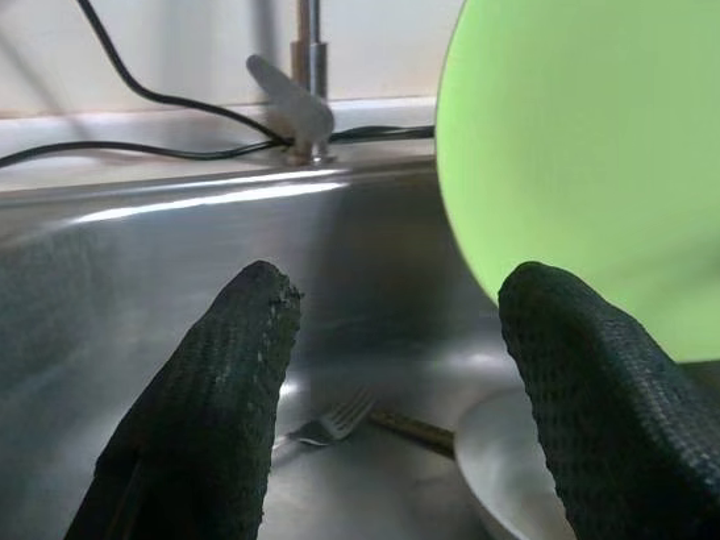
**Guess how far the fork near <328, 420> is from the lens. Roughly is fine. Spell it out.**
four hundred fourteen millimetres

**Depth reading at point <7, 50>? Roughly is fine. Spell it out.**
three hundred seventy-nine millimetres

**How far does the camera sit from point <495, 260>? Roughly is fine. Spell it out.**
two hundred thirty millimetres

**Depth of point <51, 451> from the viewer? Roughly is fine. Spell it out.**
three hundred twenty-five millimetres

